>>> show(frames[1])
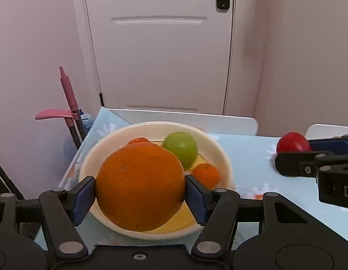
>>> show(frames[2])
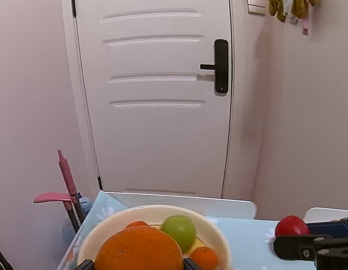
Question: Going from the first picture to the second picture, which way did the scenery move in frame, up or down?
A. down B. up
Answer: A.

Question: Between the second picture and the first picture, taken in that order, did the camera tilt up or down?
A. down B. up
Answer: A.

